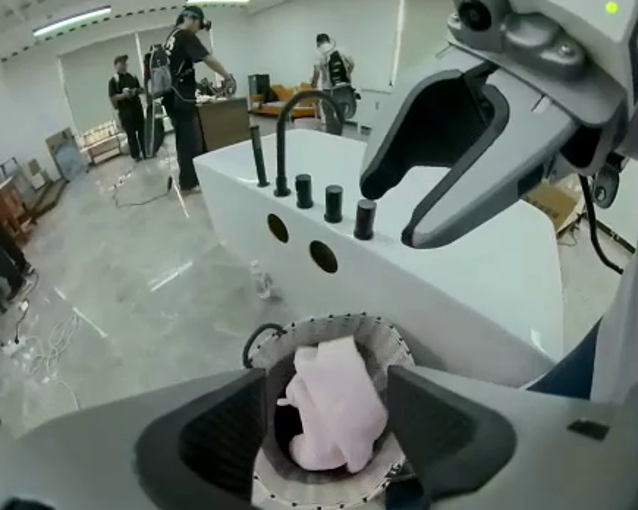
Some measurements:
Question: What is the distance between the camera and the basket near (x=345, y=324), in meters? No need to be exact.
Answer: 0.56 m

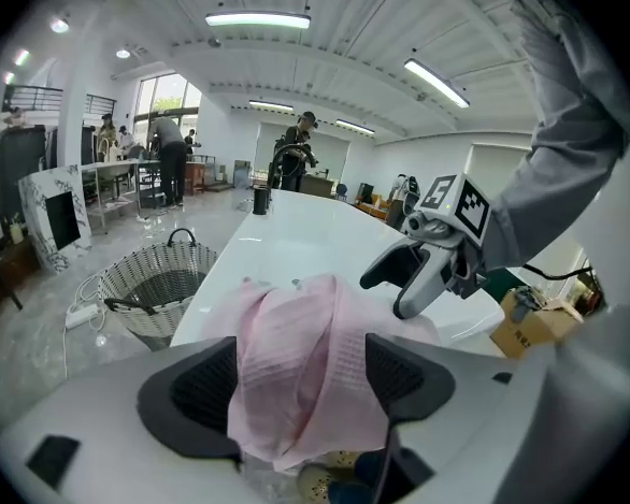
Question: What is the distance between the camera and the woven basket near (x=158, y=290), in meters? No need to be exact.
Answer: 0.52 m

